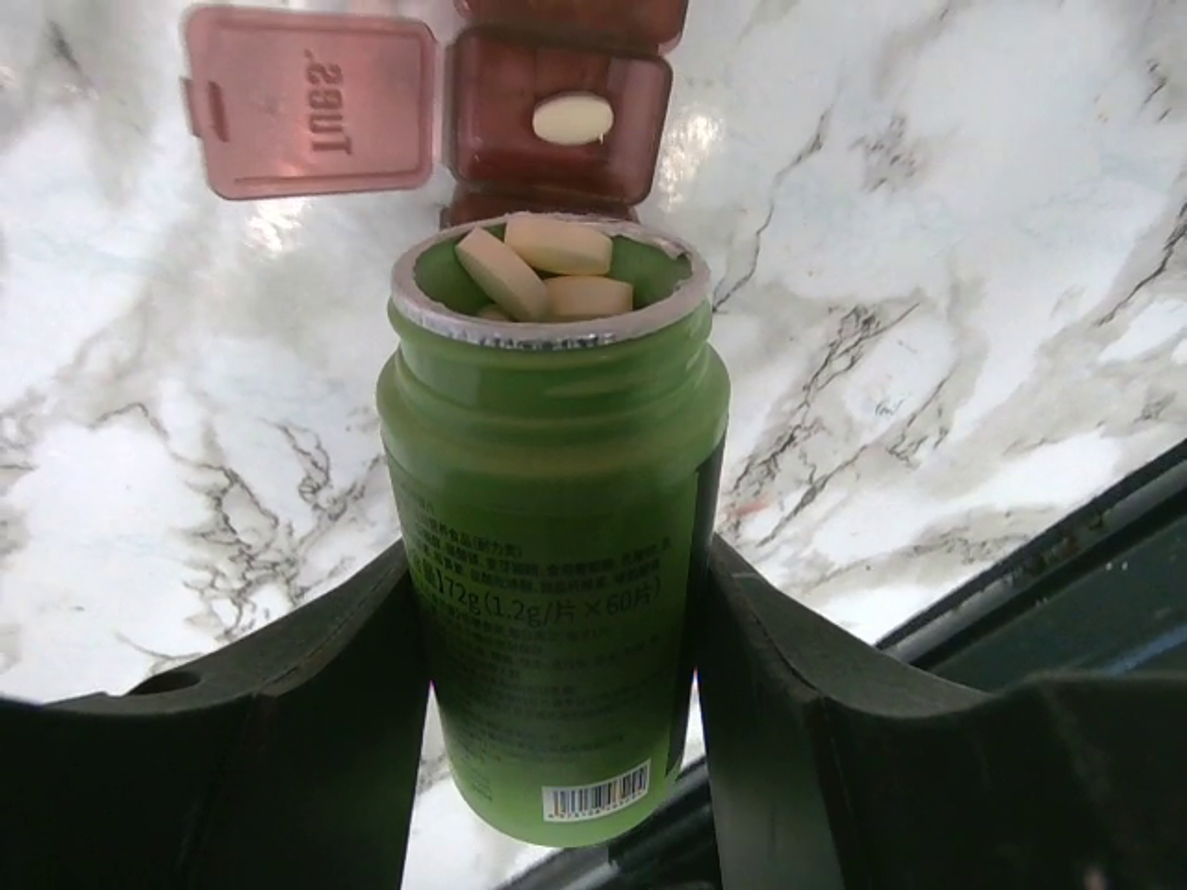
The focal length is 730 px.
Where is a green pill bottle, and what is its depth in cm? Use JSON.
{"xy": [553, 449], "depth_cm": 8.6}
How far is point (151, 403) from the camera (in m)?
0.187
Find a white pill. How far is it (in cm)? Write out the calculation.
Pixel: (570, 119)
Endpoints: (533, 119), (612, 119)
Apparent size = 612 - 533 = 79 px
Actual size: about 1.6 cm
Distance from the camera = focal length * actual size / apparent size = 730 * 1.6 / 79 = 14.8 cm
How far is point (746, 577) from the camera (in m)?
0.112
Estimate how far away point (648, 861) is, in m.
0.373
